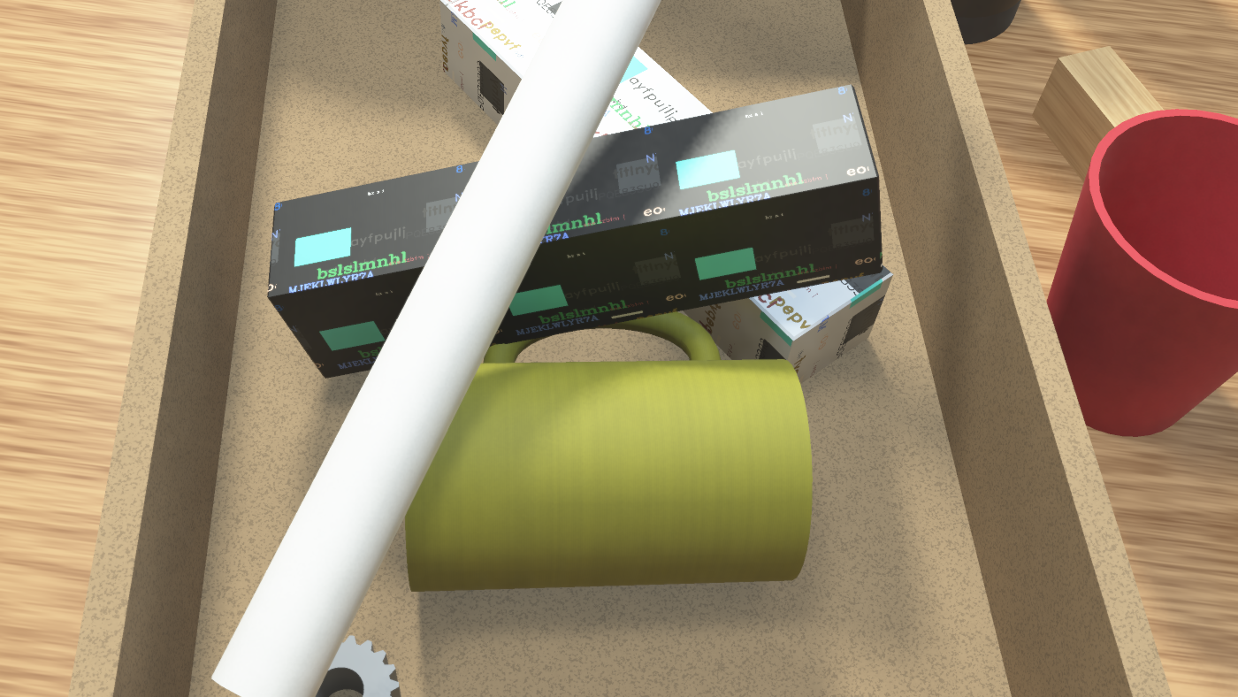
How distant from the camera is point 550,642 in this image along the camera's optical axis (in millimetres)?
388

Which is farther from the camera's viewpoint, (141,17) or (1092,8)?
(1092,8)

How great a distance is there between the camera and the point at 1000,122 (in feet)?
1.76

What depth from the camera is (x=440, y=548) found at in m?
0.35

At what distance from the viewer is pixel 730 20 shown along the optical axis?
55.5cm

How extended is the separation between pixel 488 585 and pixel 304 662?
68mm

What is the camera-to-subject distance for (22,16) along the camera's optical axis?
0.53 metres

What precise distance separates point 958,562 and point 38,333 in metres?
0.31

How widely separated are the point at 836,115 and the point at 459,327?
12.9 centimetres

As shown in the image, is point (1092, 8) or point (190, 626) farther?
point (1092, 8)

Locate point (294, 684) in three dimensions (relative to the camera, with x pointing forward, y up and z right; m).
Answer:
(0.312, -0.080, -0.078)

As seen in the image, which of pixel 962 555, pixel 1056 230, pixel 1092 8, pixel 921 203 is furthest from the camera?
pixel 1092 8

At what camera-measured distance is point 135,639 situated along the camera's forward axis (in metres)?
0.32

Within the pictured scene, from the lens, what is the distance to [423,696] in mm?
376

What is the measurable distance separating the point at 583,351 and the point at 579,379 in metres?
0.08

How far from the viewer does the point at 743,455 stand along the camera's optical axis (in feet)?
1.17

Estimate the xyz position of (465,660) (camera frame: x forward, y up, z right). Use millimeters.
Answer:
(383, -92, -45)

